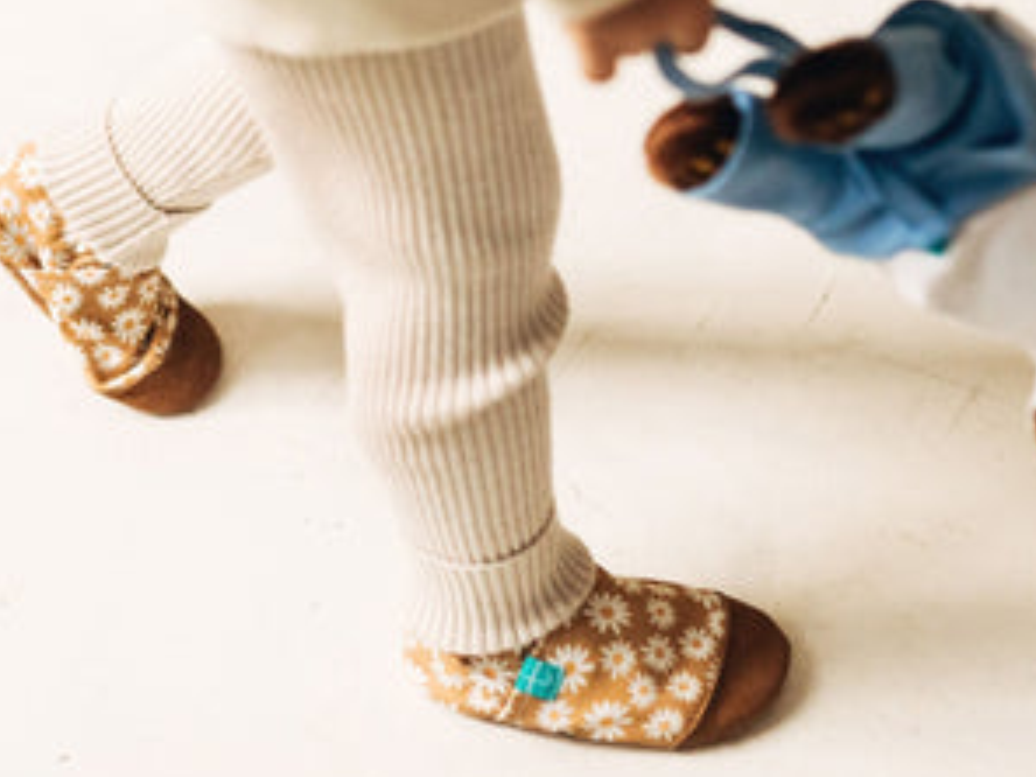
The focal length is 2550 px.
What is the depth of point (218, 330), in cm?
113.4
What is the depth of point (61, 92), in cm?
123.8
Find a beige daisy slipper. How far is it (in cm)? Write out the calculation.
Pixel: (628, 670)
Endpoints: (421, 684), (789, 656)
Size in the image = sqrt((789 - 421)^2 + (684 - 656)^2) = 369 px
Physical size: about 14.0 cm
Distance = focal length * physical size / size in the image = 2550 * 14.0 / 369 = 96.7 cm
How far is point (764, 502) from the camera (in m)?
1.059
